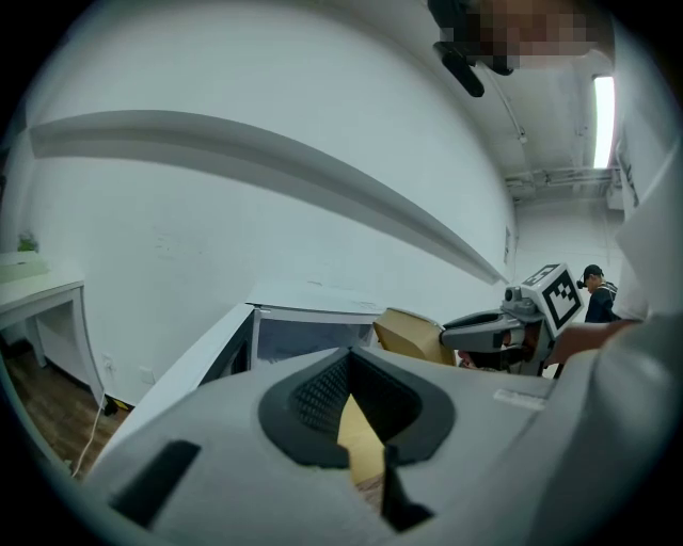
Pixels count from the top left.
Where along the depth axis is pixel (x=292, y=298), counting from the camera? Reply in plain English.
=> 38 centimetres.
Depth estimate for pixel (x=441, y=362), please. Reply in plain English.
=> Pixel (x=441, y=362) sits about 19 centimetres away.
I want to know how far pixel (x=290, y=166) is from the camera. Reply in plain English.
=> About 63 centimetres from the camera.
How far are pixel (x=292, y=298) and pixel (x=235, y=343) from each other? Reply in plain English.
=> Somewhere around 21 centimetres.
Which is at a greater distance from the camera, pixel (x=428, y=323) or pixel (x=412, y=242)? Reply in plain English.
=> Probably pixel (x=412, y=242).
